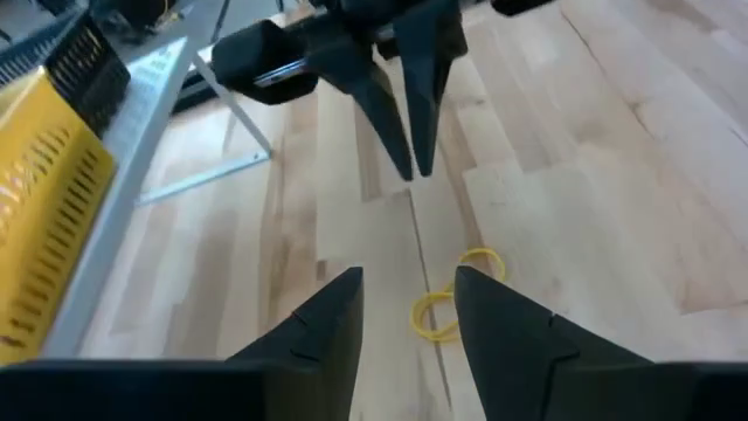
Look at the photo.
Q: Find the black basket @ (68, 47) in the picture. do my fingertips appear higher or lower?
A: lower
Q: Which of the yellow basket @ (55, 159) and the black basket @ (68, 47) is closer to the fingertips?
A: yellow basket
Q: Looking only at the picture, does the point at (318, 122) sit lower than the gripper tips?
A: no
